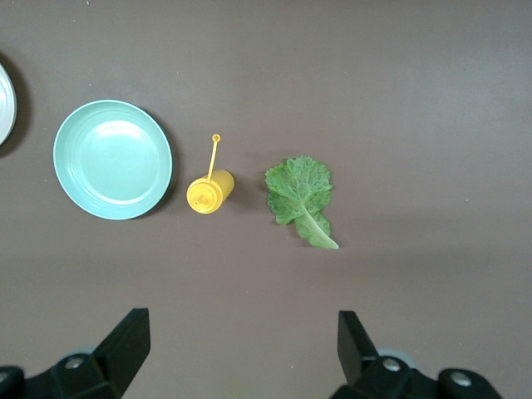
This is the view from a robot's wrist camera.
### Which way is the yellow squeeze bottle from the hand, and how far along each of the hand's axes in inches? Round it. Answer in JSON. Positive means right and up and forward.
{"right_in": -2, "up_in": 2, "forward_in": 10}

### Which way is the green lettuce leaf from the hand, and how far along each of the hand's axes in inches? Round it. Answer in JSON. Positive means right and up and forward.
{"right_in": 3, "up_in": 2, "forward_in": 15}

